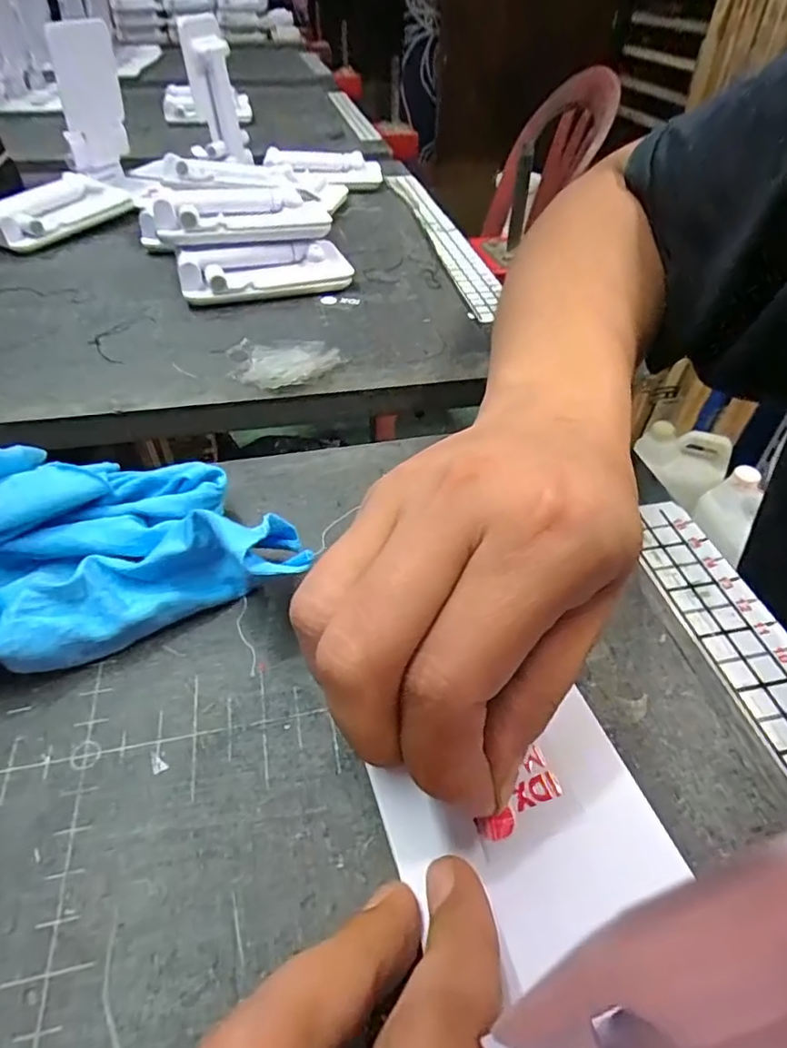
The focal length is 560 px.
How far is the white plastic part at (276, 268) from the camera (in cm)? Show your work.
Edge pixels: (178, 280), (352, 266)
True span ≈ 11.4 cm
Span in pixels = √((352 − 178)² + (280 − 266)²) = 175 px
Depth = focal length × true span / span in pixels = 560 × 11.4 / 175 = 36.5 cm
